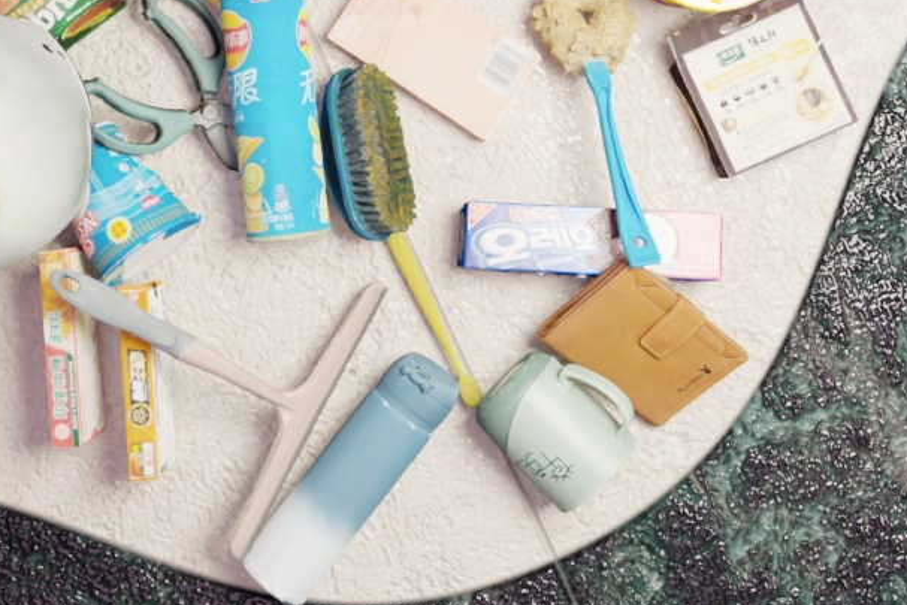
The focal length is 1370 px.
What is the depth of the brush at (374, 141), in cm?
110.8
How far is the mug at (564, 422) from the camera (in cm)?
107.9
